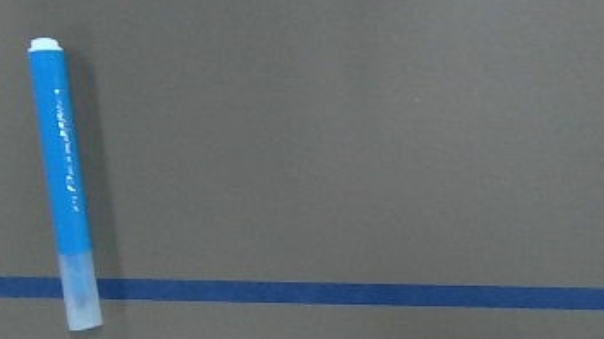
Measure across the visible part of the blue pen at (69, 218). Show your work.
True span: about 13.3 cm
Endpoints: (44, 39), (85, 327)
Span in pixels = sqrt((85 - 44)^2 + (327 - 39)^2) = 291 px
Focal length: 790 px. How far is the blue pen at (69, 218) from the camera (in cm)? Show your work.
Distance = focal length * true span / span in pixels = 790 * 13.3 / 291 = 36.1 cm
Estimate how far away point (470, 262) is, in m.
0.36
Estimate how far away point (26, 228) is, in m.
0.38
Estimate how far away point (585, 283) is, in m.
0.36
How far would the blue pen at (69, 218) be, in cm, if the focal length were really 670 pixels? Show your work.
Distance = focal length * true span / span in pixels = 670 * 13.3 / 291 = 30.6 cm
